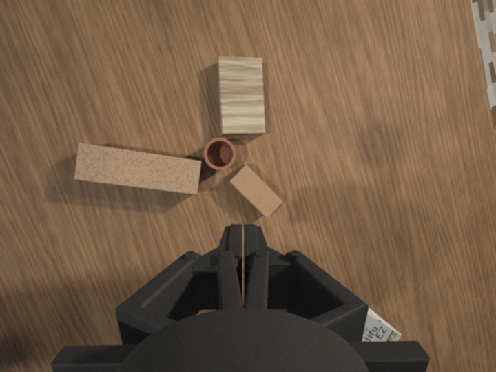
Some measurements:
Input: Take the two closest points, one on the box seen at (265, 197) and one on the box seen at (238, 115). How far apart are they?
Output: 0.033 metres
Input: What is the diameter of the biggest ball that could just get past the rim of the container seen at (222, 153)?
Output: 0.026 metres
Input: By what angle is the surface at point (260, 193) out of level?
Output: 0°
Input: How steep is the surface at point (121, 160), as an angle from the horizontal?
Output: 0°
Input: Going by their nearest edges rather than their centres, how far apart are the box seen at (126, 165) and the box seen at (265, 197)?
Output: 0.031 metres
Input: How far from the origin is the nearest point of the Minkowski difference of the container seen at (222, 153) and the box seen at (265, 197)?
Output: 0.011 metres
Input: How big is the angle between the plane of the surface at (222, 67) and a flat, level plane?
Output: 2°
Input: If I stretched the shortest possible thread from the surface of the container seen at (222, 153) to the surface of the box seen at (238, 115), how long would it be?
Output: 0.006 metres
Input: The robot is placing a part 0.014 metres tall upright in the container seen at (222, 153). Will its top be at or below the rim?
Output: Yep
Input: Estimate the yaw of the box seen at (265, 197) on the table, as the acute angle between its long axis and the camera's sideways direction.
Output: 45°
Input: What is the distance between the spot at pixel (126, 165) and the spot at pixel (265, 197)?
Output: 0.141 metres
